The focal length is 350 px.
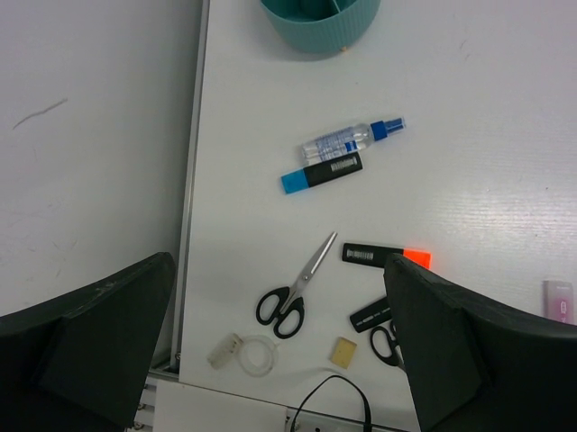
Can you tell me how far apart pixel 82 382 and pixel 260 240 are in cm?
39.7

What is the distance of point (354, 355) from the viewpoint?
1.455ft

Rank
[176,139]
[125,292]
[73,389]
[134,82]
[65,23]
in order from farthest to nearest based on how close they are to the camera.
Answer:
[176,139] > [134,82] > [65,23] > [125,292] > [73,389]

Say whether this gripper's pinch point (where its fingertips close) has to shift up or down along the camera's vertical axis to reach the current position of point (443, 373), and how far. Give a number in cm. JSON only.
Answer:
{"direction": "down", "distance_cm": 2.4}

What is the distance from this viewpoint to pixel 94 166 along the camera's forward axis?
0.445 metres

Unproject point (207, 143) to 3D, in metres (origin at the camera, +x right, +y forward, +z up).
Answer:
(-0.121, 0.511, 0.112)

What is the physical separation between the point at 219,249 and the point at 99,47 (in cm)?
29.9

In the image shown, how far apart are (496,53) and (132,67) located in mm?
472

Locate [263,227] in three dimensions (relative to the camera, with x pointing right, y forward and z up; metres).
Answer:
(-0.037, 0.482, -0.009)

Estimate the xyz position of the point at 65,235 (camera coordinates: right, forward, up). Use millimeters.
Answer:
(-270, 418, -18)

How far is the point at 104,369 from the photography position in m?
0.096

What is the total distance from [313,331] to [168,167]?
34.5 centimetres

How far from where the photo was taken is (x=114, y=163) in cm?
47.4

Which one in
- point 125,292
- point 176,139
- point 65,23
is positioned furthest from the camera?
point 176,139

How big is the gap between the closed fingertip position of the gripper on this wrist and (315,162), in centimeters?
31.9

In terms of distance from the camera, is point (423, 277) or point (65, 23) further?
point (65, 23)

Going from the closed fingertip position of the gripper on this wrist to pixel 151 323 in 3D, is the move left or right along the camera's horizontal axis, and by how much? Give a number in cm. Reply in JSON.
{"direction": "left", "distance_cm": 4.5}

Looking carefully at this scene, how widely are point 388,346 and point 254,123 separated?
34.2cm

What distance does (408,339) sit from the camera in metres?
0.120

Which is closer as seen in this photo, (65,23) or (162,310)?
(162,310)

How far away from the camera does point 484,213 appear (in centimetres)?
41.2

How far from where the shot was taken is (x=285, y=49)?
48.5 cm

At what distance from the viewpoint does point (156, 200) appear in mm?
557

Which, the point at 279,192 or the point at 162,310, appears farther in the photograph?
the point at 279,192

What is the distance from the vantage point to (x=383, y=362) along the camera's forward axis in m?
0.432

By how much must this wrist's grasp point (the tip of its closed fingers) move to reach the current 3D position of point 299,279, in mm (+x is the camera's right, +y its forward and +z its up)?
(17, 314, -61)

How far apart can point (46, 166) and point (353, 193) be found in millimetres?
359
